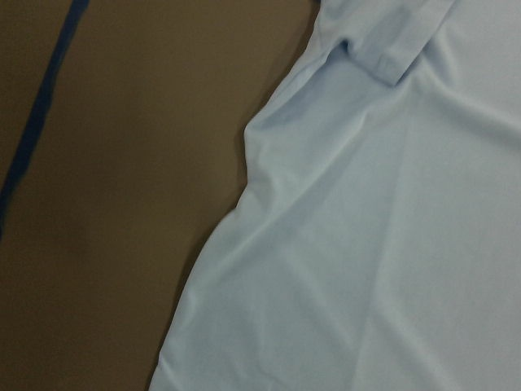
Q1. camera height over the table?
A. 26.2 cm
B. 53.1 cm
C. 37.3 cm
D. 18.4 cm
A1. A

